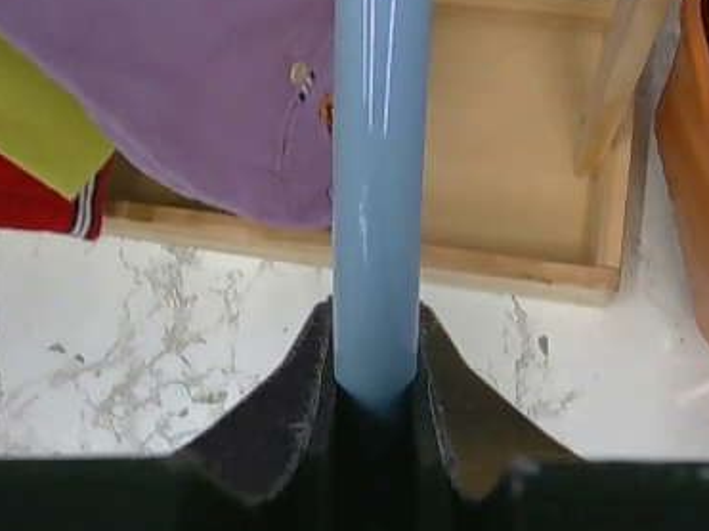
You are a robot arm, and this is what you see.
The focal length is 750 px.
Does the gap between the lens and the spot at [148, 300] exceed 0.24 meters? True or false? true
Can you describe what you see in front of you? I see a shallow, pale wooden tray or frame on a white marbled surface, with purple, yellow-green and red cloth items lying over its left side. A shiny light blue pole or tube runs down the middle of the view to my dark gripper at the bottom. Part of a rounded orange object shows at the right edge.
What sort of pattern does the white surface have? It has a marble-like pattern of grayish-brown veins and specks.
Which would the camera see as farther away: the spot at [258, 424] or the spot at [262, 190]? the spot at [262, 190]
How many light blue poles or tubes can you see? Just one.
